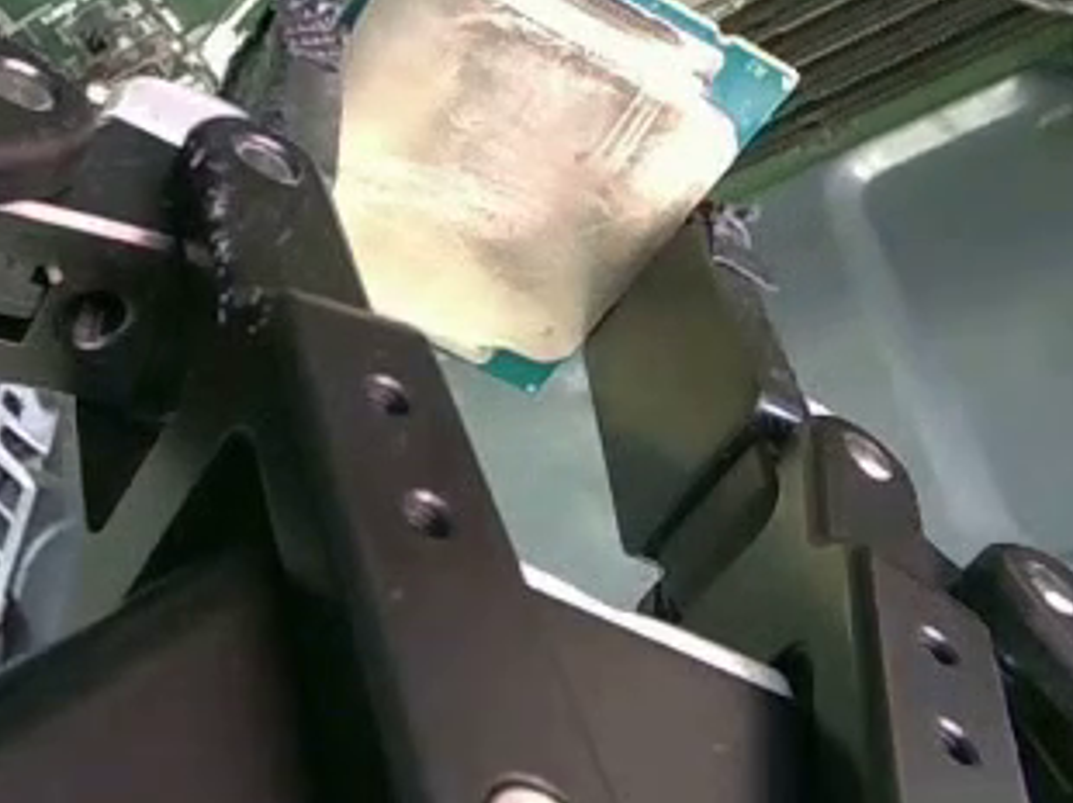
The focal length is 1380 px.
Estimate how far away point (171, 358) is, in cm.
11.1
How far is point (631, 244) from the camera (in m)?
0.151
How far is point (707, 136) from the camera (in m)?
0.143
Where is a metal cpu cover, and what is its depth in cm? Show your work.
Location: (541, 112)
Edges: (347, 53), (669, 237)
Span in the image = sqrt((669 - 347)^2 + (237 - 53)^2) = 371 px
Actual span: about 4.1 cm
Depth = focal length * actual span / span in the image = 1380 * 4.1 / 371 = 15.3 cm
